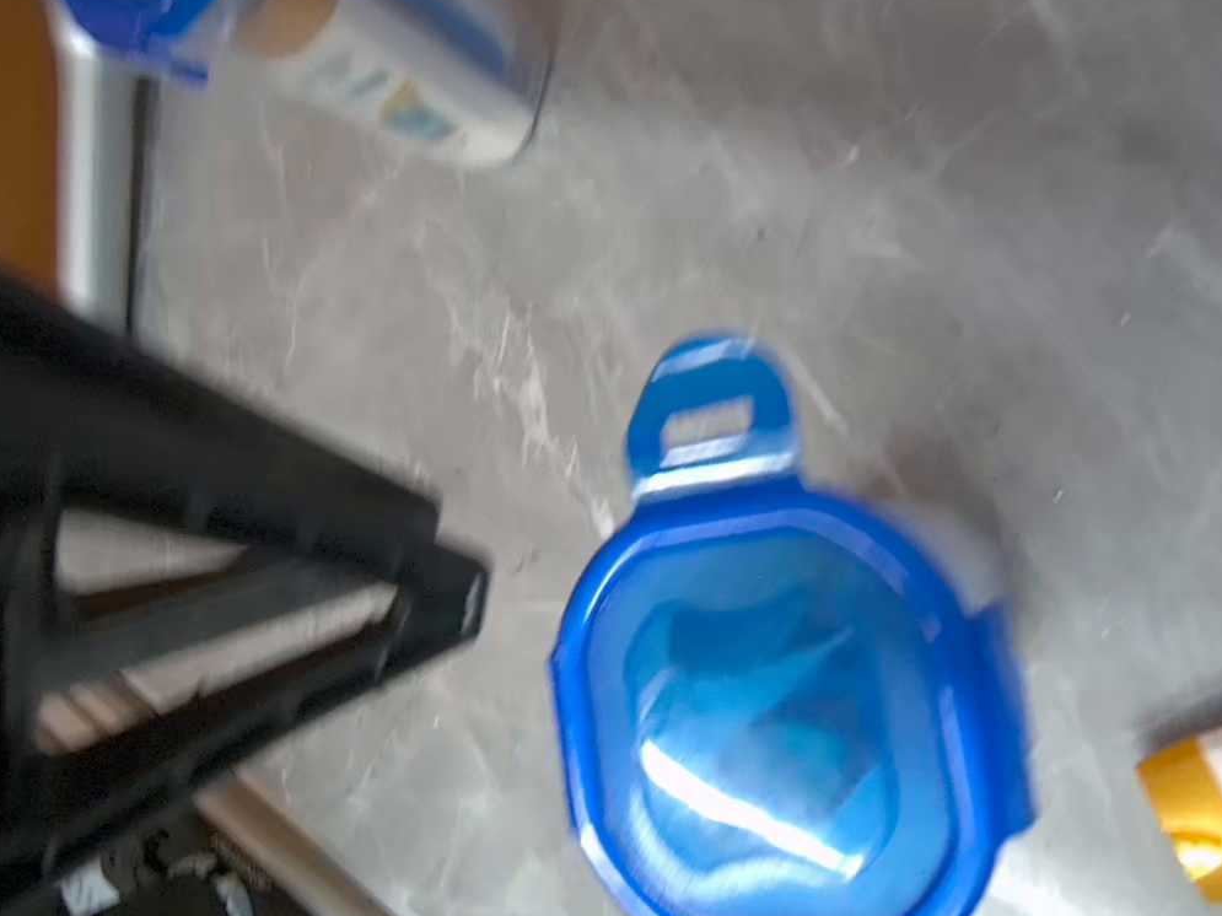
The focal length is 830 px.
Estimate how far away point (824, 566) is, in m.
0.137
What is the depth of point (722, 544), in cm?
14.6
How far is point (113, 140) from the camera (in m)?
0.429
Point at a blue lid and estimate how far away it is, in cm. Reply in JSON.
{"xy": [785, 689], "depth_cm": 14.0}
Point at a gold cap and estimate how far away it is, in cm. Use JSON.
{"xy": [1218, 857], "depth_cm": 21.9}
